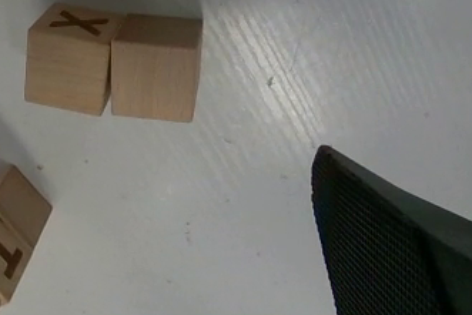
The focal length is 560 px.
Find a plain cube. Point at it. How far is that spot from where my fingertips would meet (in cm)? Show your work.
Where the fingertips would meet: pixel (148, 155), depth: about 14.9 cm
Plain cube: pixel (154, 49), depth: about 19.3 cm
Forward = object depth - fingertip depth = 19.3 - 14.9 = 4.4 cm
Right of the fingertips: about 0.0 cm
Down from the fingertips: about -3.1 cm
Distance = sqrt(forward^2 + right^2 + down^2) = sqrt(4.4^2 + 0.0^2 + (-3.1)^2) = 5.4 cm
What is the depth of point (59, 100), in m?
0.206
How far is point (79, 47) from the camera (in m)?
0.196
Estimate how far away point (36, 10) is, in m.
0.223
